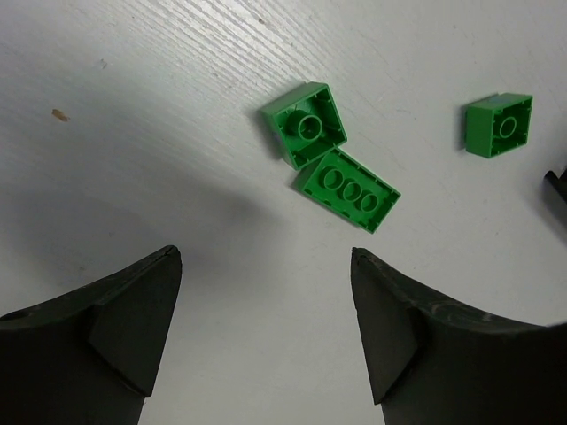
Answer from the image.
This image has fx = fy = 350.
> Planning a pinch grasp on the green square brick at column 497, row 119: how wide is it?
3.8 cm
> Report the depth value at the green square brick at column 497, row 119.
21.5 cm
